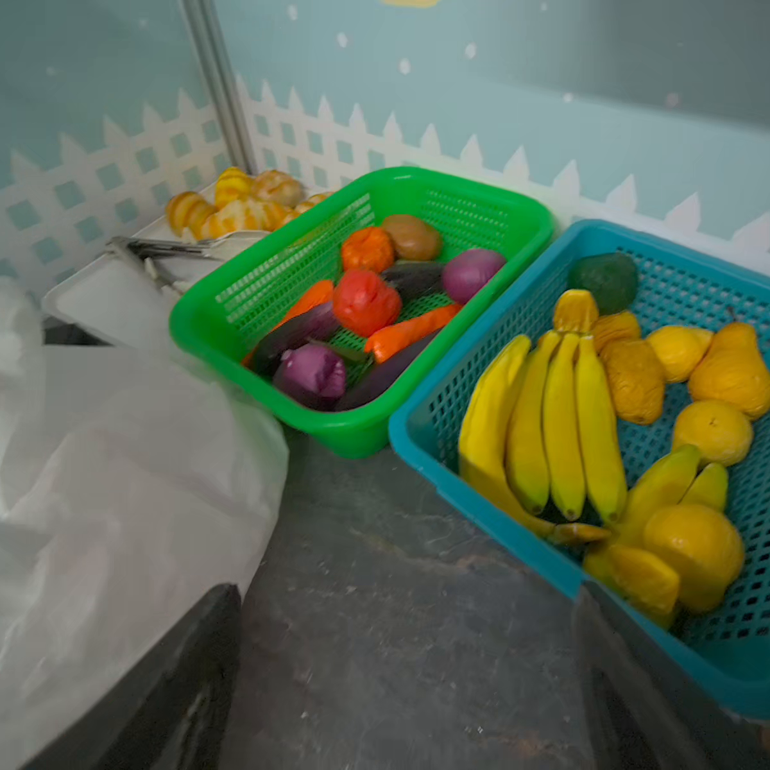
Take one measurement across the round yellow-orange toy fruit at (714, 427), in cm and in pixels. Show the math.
True size ~ 5.0 cm
Opposite edges: (703, 459), (724, 403)
Apparent size = sqrt((724 - 703)**2 + (459 - 403)**2) = 60 px
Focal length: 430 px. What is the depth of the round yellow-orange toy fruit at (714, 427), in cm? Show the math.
Distance from the camera = focal length * true size / apparent size = 430 * 5.0 / 60 = 35.8 cm
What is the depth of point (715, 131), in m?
0.375
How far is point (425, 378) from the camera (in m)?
0.338
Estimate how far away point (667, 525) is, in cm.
29.1
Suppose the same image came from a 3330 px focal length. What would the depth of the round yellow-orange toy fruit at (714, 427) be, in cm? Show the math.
Distance from the camera = focal length * true size / apparent size = 3330 * 5.0 / 60 = 277.5 cm
